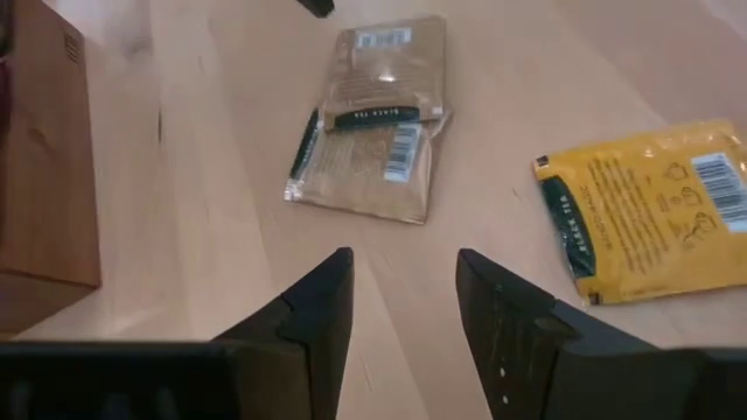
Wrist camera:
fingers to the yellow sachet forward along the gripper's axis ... 38 millimeters
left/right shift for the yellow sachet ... 96 millimeters right
